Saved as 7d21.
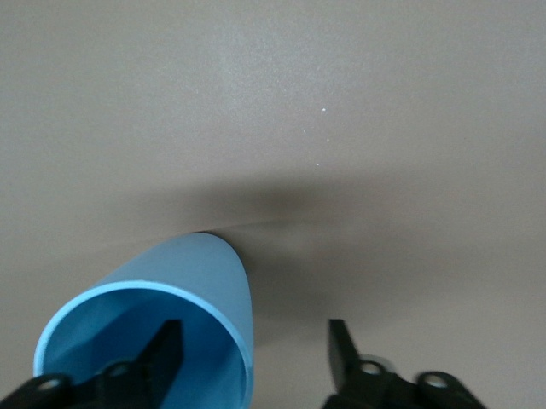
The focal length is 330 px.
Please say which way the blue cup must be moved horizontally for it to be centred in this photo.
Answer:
right
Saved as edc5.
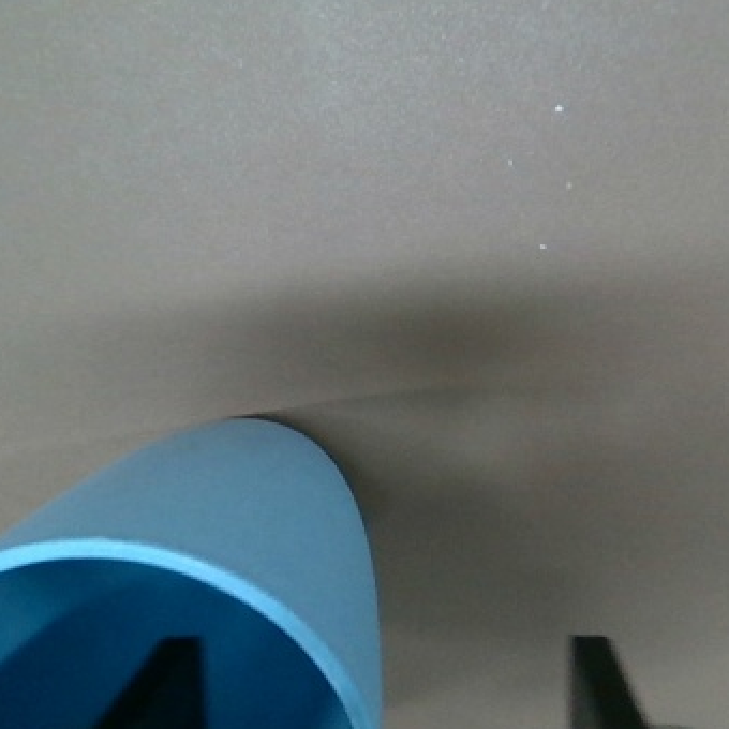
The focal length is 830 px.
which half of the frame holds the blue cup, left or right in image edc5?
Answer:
left
